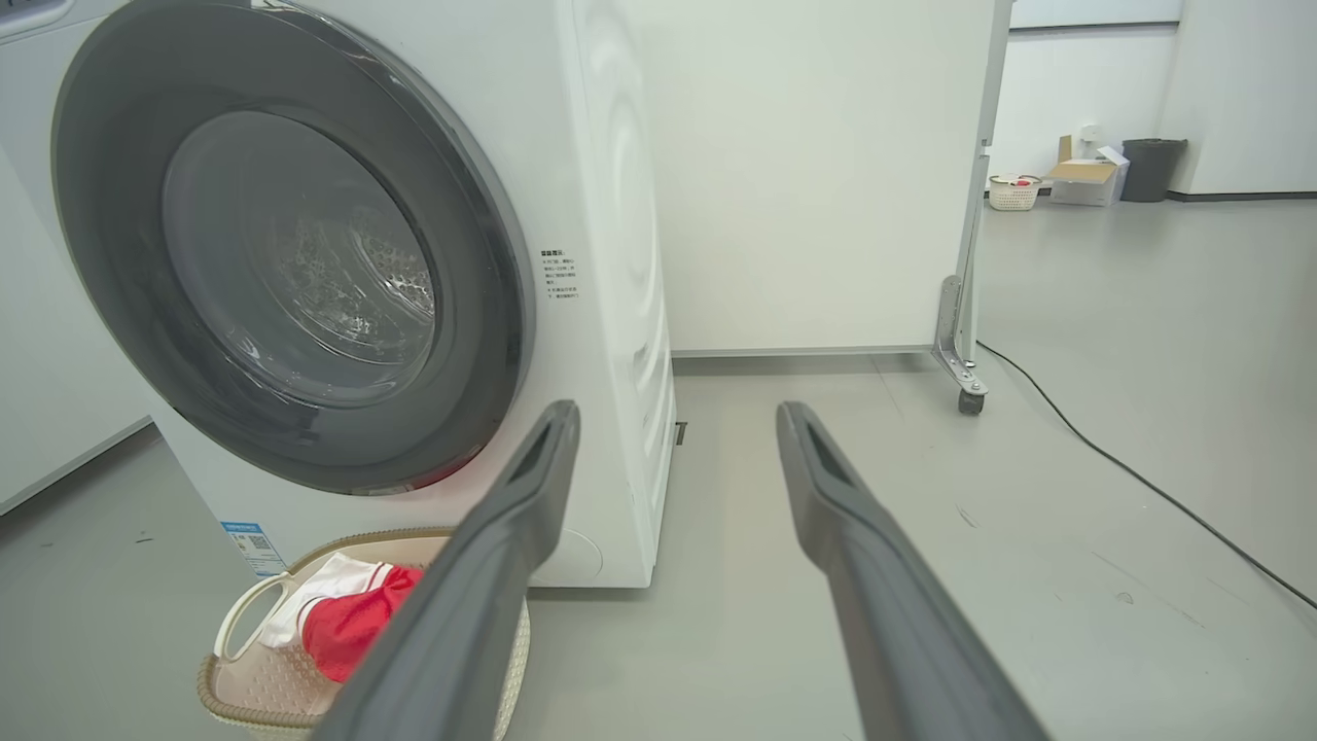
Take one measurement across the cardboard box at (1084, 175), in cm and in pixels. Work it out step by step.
Real size ~ 32.4 cm
Opposite edges: (1054, 167), (1123, 185)
Size in the image = sqrt((1123 - 1054)**2 + (185 - 167)**2) = 71 px
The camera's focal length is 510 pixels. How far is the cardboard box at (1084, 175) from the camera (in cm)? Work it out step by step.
Depth = focal length * real size / size in the image = 510 * 32.4 / 71 = 232.7 cm
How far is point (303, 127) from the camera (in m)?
0.405
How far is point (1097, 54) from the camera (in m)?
2.393
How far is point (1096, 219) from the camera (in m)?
2.189
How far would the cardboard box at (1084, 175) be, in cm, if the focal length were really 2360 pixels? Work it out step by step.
Depth = focal length * real size / size in the image = 2360 * 32.4 / 71 = 1077.0 cm
